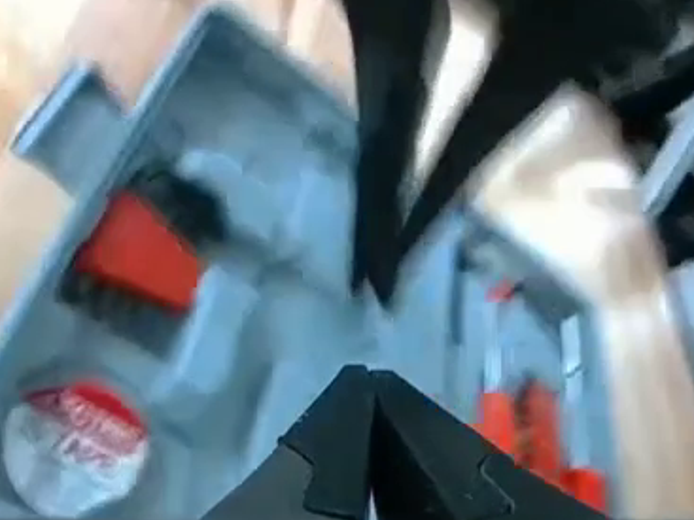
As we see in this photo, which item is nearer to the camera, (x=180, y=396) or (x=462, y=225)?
(x=180, y=396)

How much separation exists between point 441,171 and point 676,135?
0.504 meters

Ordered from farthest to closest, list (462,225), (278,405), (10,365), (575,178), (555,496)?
(575,178), (462,225), (278,405), (10,365), (555,496)

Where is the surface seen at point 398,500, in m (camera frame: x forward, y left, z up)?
(0.079, -0.007, -0.031)

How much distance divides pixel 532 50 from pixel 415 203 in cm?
3.8

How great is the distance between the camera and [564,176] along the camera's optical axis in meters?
0.451

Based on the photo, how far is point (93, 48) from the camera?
8.53 inches

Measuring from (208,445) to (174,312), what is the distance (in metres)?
0.040

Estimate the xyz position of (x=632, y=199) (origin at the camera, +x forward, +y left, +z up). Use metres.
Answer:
(0.527, -0.237, 0.050)

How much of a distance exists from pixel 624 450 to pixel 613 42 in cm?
28.3

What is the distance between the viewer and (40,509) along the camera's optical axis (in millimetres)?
131

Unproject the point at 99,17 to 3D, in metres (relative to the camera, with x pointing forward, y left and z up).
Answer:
(0.225, 0.092, 0.090)

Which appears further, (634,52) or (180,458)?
(180,458)

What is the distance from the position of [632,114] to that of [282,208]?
1.536ft

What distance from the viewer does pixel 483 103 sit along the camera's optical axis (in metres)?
0.128

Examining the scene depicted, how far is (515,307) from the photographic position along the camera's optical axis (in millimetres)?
303

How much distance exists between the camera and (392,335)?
0.237 meters

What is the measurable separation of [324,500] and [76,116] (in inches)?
5.71

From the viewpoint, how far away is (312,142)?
26.6 cm

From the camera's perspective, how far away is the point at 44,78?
0.197 m

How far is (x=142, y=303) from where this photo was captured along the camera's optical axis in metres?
0.174

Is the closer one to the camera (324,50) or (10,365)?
(10,365)

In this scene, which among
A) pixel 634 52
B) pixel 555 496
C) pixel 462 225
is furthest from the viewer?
pixel 462 225
